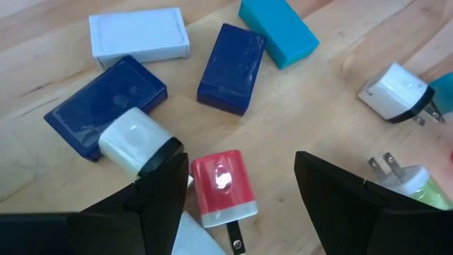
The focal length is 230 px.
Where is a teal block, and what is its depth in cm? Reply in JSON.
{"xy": [278, 32], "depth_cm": 17.4}
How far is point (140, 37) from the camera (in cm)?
15.4
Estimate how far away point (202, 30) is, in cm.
18.3
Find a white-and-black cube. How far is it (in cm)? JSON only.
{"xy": [136, 144], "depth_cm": 11.6}
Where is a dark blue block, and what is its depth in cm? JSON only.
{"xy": [106, 105], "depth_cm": 13.3}
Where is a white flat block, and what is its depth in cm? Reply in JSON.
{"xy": [139, 35], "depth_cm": 15.4}
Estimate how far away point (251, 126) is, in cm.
16.1
